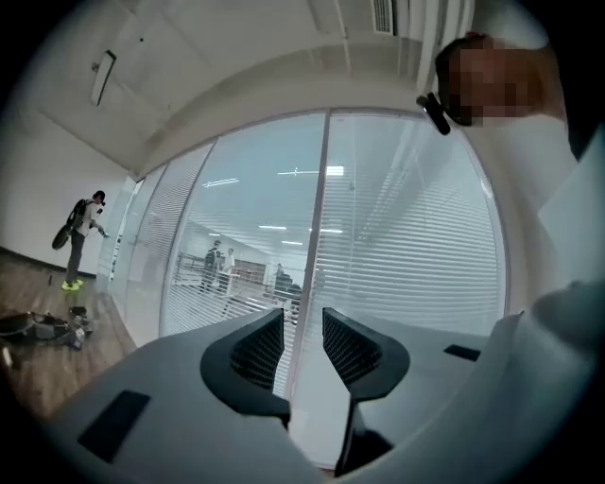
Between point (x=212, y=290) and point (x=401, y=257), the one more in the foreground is point (x=401, y=257).
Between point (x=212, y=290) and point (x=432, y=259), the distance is 1.033 m.
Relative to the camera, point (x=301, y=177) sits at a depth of 0.688 m.
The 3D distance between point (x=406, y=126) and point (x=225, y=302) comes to 1.451 m.
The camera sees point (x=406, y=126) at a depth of 0.633 m.
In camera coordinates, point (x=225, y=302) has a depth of 0.610 m.
